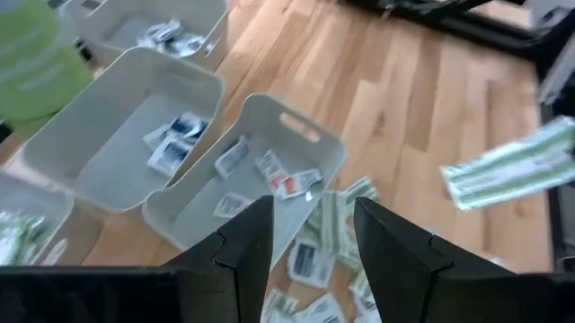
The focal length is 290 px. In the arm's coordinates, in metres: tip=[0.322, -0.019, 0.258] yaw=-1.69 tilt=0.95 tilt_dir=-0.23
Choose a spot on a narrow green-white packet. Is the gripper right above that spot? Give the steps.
Narrow green-white packet: at (527, 166)
Spot straight below the gripper: (263, 306)
Gap right in the image ≈ 0.165 m
Gap up in the image ≈ 0.066 m
Image right, in the arm's axes = (cos(yaw), sin(yaw)) = (cos(-1.69), sin(-1.69)) = (-0.119, -0.993)
Image up, in the arm's axes = (-sin(yaw), cos(yaw)) = (0.993, -0.119)
Move = gap right × image right + gap up × image up = 0.165 × (-0.119, -0.993) + 0.066 × (0.993, -0.119) = (0.046, -0.172) m
Goal = tip + move = (0.322, -0.019) + (0.046, -0.172) = (0.368, -0.191) m
Distance to move = √(0.046² + (-0.172)²) = 0.178 m
Lined up (within 0.02 m)? 0.178 ≥ 0.02, so no
